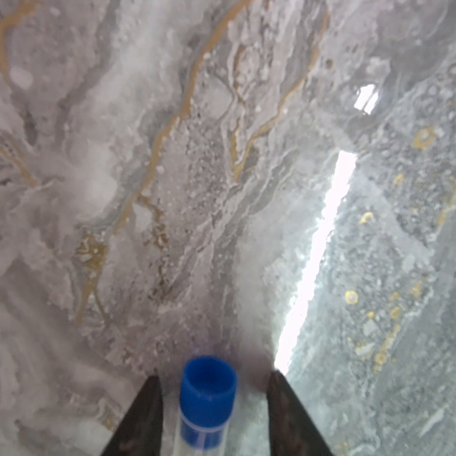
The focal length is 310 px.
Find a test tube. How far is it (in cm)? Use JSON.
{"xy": [208, 375], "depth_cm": 8.8}
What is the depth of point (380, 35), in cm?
7.7
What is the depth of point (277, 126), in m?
0.081
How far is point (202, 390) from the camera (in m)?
0.083
